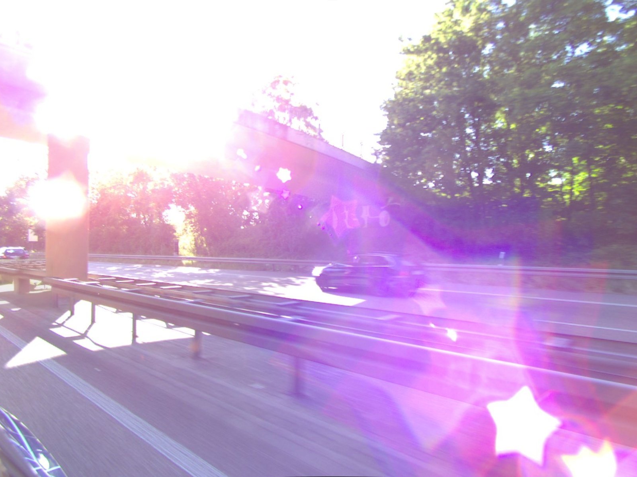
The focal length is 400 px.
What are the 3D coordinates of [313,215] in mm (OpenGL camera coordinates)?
(-385, 1980, -35349)

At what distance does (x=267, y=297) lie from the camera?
523 inches

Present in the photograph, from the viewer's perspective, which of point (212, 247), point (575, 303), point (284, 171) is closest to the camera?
point (575, 303)

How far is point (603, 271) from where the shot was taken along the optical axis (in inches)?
521

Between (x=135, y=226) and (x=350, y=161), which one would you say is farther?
(x=135, y=226)

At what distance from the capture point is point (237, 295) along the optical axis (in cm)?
1408

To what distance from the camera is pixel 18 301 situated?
37.3ft

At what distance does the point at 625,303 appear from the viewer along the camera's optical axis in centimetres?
1055

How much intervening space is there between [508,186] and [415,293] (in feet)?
30.0

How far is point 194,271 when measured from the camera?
2701 cm

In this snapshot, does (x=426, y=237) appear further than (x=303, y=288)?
Yes

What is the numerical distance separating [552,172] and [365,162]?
9447 millimetres

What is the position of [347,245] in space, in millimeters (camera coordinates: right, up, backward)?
(2111, -492, -28339)

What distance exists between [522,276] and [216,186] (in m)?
28.8

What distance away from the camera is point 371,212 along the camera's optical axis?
3049 cm

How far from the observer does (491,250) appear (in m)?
20.4

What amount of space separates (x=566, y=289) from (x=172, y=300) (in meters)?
13.4

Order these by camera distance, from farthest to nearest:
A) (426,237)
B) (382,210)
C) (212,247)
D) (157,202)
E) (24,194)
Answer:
(24,194) → (212,247) → (157,202) → (382,210) → (426,237)

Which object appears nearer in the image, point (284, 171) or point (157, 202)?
point (284, 171)

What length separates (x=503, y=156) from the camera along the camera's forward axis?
60.2ft

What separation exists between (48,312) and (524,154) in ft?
61.0

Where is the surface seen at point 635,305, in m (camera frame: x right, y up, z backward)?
(8.36, -1.73, -10.15)

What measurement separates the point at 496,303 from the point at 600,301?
2.98 meters
